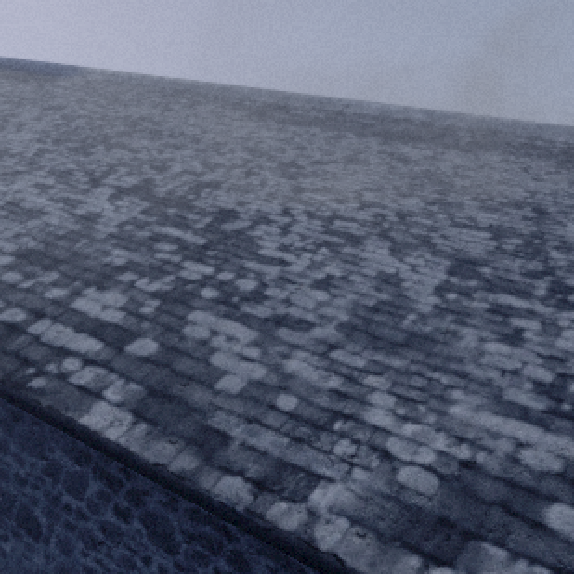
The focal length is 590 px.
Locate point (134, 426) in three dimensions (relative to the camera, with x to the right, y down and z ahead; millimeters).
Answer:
(-1367, 1278, 5582)

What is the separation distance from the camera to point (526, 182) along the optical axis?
9.25 metres

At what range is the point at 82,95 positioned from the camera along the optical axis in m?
15.5

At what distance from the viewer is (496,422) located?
504 centimetres

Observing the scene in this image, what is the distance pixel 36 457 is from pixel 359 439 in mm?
3329

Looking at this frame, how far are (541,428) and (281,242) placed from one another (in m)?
4.42

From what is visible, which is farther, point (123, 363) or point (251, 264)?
point (251, 264)

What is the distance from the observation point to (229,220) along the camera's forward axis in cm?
895

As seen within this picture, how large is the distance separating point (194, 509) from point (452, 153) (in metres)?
7.89

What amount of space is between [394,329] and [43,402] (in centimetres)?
359

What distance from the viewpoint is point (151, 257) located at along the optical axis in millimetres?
8190

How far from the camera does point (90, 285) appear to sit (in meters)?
7.75

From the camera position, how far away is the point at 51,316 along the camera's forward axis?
7.28 meters

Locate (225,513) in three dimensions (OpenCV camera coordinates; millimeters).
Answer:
(-468, 1799, 4750)

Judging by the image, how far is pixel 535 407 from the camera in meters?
5.12

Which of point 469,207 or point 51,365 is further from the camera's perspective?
point 469,207

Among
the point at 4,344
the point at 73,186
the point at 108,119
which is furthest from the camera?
the point at 108,119

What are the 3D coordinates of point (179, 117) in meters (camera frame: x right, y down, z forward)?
(-2.29, -3.69, 13.39)

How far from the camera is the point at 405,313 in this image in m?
6.61

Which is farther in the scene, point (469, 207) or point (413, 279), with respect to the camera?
point (469, 207)

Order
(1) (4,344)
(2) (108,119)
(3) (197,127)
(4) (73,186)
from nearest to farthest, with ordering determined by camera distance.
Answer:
(1) (4,344)
(4) (73,186)
(3) (197,127)
(2) (108,119)

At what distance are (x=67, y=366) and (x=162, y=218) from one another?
131 inches

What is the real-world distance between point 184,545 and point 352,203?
562cm
